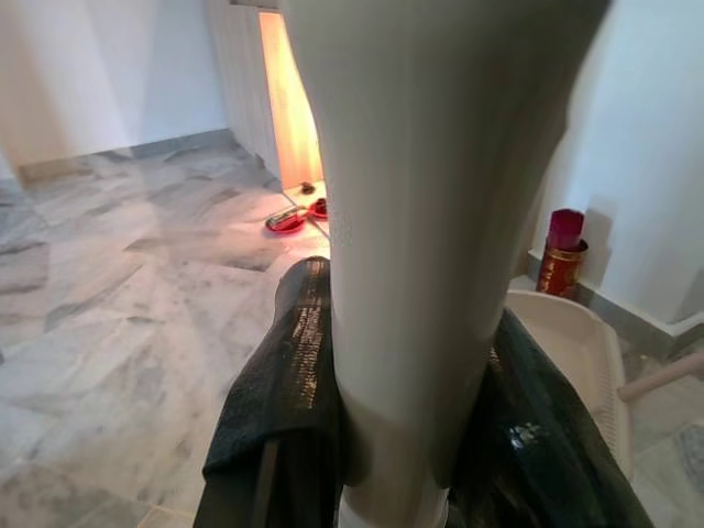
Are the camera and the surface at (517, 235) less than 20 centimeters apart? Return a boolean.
True
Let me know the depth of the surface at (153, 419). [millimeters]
From where the picture was taken, the surface at (153, 419) is about 1024 millimeters away.
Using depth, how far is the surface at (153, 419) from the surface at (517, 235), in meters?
The distance from the surface at (153, 419) to the surface at (517, 235) is 1.140 meters.
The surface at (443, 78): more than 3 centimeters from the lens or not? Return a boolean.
True
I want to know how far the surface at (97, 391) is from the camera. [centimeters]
The distance between the lens and the surface at (97, 391) is 110.0 centimeters.
